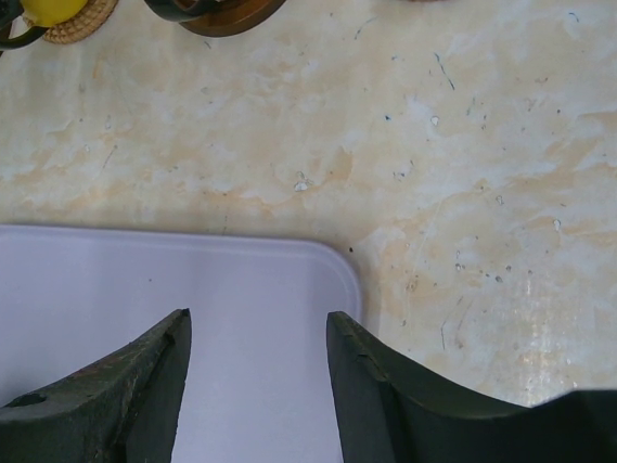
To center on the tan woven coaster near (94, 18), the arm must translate left.
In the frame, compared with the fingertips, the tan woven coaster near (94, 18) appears higher.
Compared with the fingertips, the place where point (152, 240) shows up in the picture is higher.
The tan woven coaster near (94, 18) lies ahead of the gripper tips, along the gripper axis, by 25 cm.
